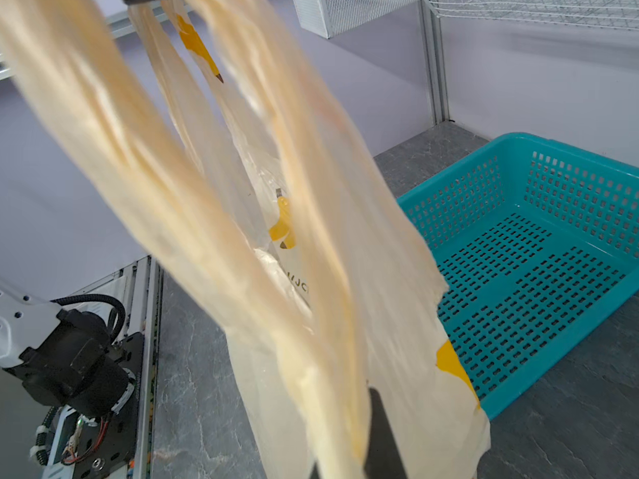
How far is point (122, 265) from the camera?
78.2cm

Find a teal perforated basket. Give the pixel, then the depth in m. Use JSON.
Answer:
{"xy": [550, 258], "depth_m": 0.435}

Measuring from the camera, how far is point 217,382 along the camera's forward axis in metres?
0.499

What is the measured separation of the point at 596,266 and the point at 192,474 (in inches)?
21.16

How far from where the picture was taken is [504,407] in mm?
254

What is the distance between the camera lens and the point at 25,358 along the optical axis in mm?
418

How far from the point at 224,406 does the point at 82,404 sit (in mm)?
178

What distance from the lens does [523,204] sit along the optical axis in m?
0.505

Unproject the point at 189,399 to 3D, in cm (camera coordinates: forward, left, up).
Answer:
(49.7, 17.0, -19.8)

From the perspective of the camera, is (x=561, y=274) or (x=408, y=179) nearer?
(x=561, y=274)

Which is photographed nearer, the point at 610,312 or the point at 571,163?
the point at 610,312

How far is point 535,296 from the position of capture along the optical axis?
16.30 inches

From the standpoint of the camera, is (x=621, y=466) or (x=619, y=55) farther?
(x=619, y=55)

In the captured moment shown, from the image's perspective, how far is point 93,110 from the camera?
49 millimetres

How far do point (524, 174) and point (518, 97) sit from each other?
0.189 metres

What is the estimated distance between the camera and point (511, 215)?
0.512 metres

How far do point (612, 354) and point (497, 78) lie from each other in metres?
0.490

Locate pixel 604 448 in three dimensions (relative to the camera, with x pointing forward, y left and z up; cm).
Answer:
(29.5, -25.7, -17.6)
